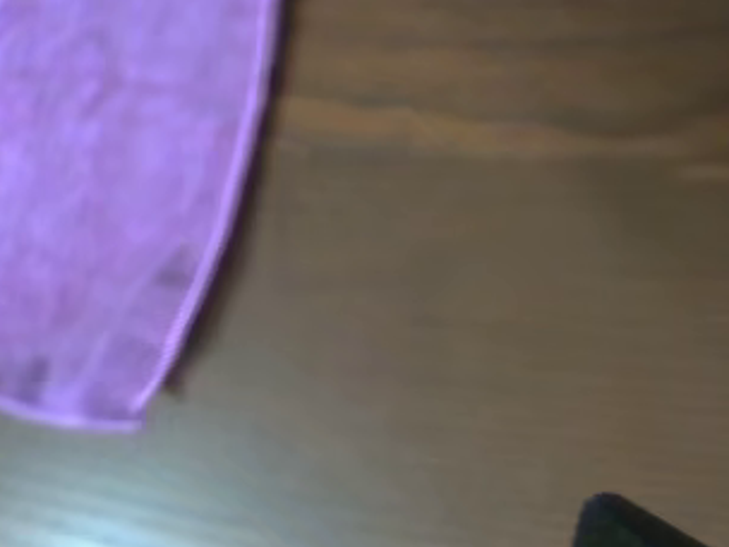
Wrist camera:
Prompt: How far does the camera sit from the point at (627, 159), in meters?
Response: About 0.310 m.

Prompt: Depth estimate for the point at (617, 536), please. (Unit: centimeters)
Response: The depth is 9.0 cm.

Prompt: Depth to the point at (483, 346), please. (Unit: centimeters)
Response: Depth: 30.6 cm.

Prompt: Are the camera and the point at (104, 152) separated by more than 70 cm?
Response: No.

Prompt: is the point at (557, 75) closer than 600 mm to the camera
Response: Yes.

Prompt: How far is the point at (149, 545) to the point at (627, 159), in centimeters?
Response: Best guess: 24.0 cm.

